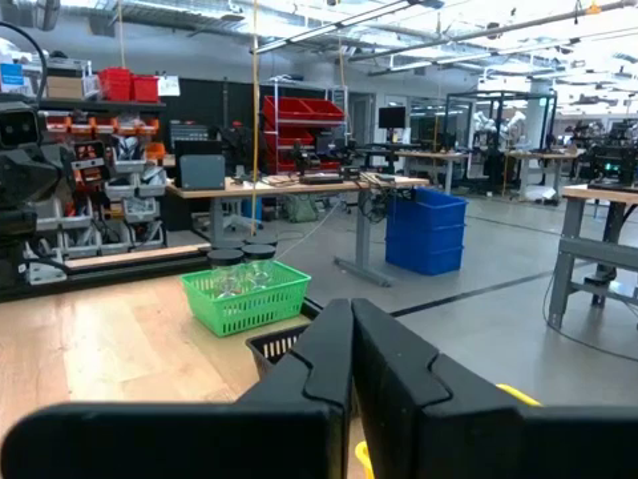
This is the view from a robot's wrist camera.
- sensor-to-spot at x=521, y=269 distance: 3.54 m
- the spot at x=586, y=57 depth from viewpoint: 5.60 m
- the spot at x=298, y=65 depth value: 5.41 m
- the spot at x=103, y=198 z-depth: 2.20 m
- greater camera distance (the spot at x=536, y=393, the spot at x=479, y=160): the spot at x=479, y=160
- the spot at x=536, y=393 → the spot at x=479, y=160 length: 4.88 m
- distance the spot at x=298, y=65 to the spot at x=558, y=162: 3.67 m
